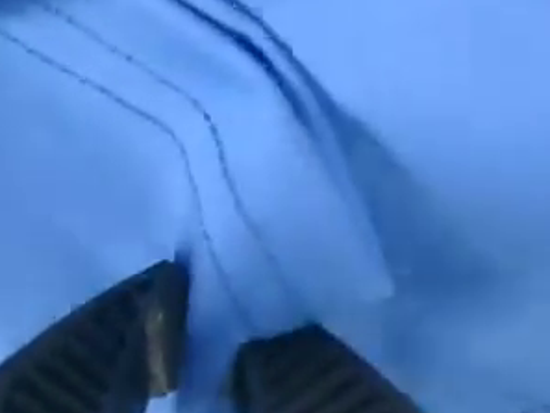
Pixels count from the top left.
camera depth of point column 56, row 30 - 12.0 cm
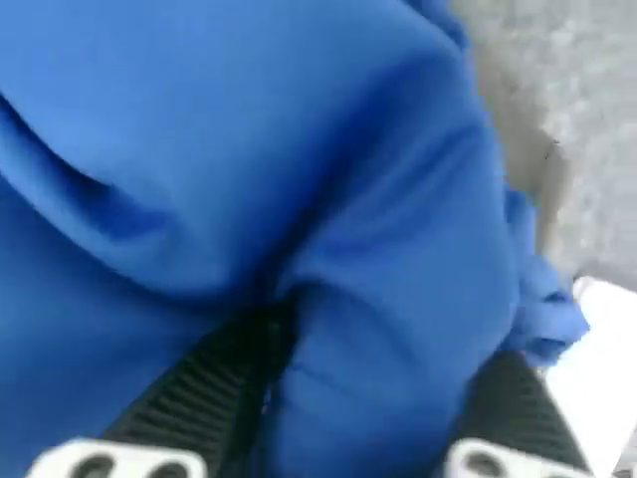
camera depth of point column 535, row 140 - 18.2 cm
